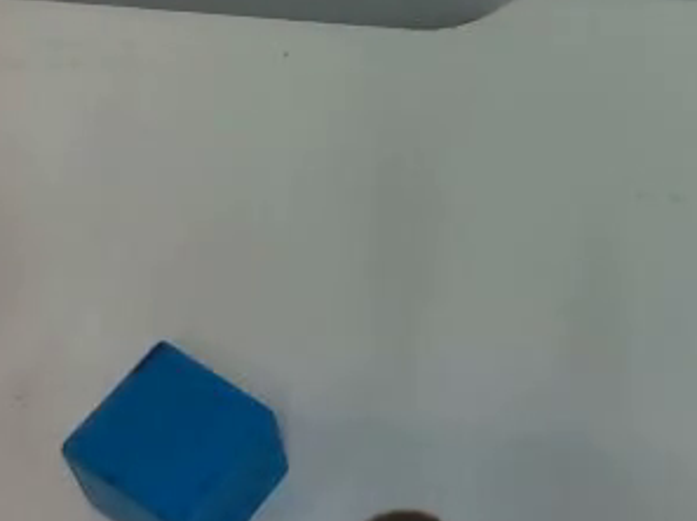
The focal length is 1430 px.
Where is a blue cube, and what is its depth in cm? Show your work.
Location: (174, 456)
Edges: (108, 398), (252, 514)
Apparent size = sqrt((252 - 108)^2 + (514 - 398)^2) = 185 px
Real size: about 6.6 cm
Distance = focal length * real size / apparent size = 1430 * 6.6 / 185 = 51.0 cm
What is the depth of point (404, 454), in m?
0.53
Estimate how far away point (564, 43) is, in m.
0.65
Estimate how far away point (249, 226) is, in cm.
58.5
